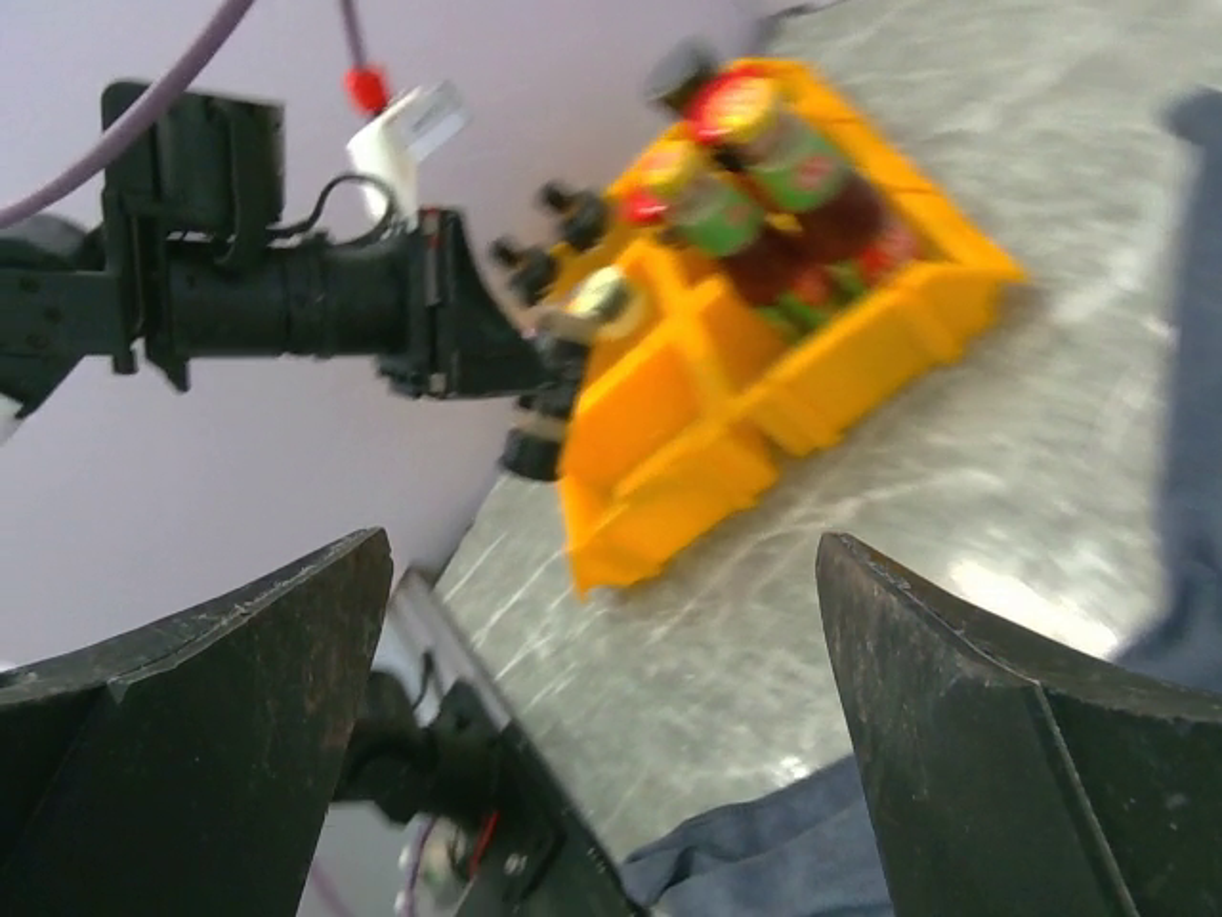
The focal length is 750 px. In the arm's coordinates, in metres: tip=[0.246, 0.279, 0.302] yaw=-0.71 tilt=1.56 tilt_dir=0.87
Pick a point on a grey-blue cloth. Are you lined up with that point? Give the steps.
Grey-blue cloth: pixel (787, 854)
Where the gripper would land if lowered straight down: (1087, 813)
Gap right in the picture ≈ -0.139 m
Gap up in the picture ≈ 0.001 m
Picture right, in the arm's axes = (cos(yaw), sin(yaw)) = (cos(-0.71), sin(-0.71)) = (0.758, -0.652)
Picture up, in the arm's axes = (-sin(yaw), cos(yaw)) = (0.652, 0.758)
Move = gap right × picture right + gap up × picture up = -0.139 × (0.758, -0.652) + 0.001 × (0.652, 0.758) = (-0.105, 0.091) m
New position = tip + move = (0.246, 0.279) + (-0.105, 0.091) = (0.141, 0.370) m
Length of the move = √((-0.105)² + 0.091²) = 0.139 m
Lined up (within 0.02 m)? 0.139 ≥ 0.02, so no
